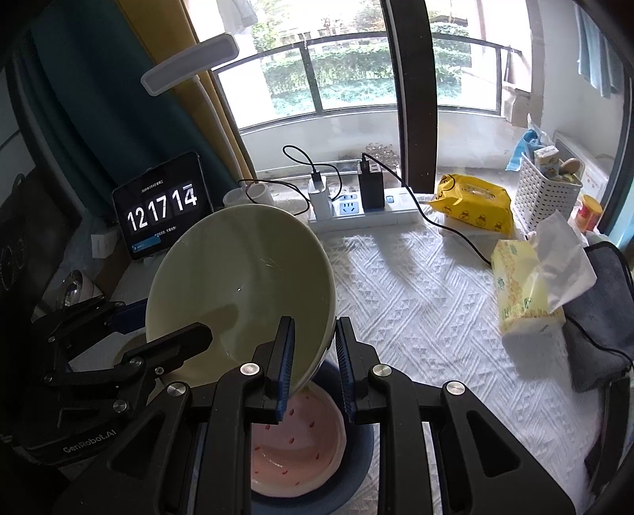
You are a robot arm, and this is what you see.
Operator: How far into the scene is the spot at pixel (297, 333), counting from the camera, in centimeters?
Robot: 14.2 cm.
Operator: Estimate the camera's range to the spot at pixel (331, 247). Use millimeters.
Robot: 382 mm.
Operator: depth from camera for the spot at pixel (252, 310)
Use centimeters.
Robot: 16.4 cm.
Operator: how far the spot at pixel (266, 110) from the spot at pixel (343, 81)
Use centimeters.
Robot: 66.4 cm.
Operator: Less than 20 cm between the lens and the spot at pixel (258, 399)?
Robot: Yes.
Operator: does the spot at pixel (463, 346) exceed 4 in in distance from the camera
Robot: Yes.
